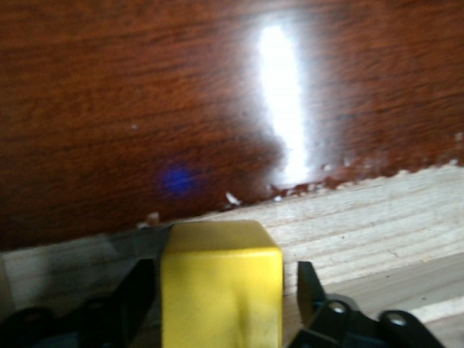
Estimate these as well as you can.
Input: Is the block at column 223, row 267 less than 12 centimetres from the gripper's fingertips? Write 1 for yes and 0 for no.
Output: 1
